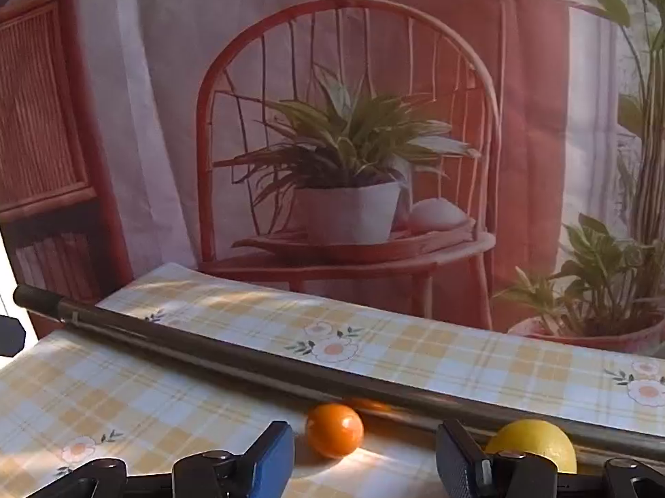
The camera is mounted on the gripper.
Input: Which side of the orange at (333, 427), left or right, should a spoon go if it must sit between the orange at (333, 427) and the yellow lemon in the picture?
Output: right
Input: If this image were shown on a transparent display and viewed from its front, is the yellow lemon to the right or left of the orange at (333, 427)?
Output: right
